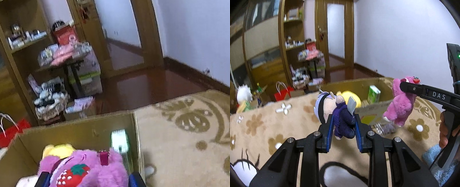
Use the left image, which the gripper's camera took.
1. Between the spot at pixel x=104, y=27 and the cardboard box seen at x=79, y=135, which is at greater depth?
the spot at pixel x=104, y=27
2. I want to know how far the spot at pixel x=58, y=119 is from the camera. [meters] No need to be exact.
1.28 m
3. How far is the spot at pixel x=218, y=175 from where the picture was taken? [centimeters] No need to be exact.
25 cm
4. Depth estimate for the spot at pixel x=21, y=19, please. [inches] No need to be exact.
51 in
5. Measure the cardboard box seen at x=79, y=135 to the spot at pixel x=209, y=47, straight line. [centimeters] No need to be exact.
144 cm
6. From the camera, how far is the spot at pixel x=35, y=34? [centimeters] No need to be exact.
138 cm
